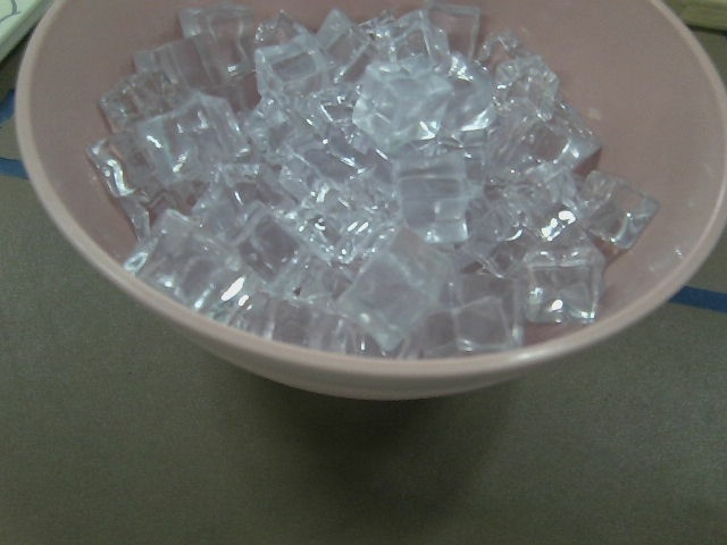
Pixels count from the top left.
measured depth of the surface at (x=419, y=184): 0.18 metres.
distance camera to the surface at (x=197, y=40): 0.20 metres.
the surface at (x=452, y=495) or the surface at (x=397, y=279) nearer camera: The surface at (x=397, y=279).
farther of the surface at (x=163, y=275) and the surface at (x=125, y=125): The surface at (x=125, y=125).
the surface at (x=322, y=156) camera depth: 0.18 metres.
real distance the surface at (x=163, y=275) to the surface at (x=419, y=184): 0.09 metres.
the surface at (x=197, y=40) distance from the surface at (x=322, y=156): 0.07 metres.
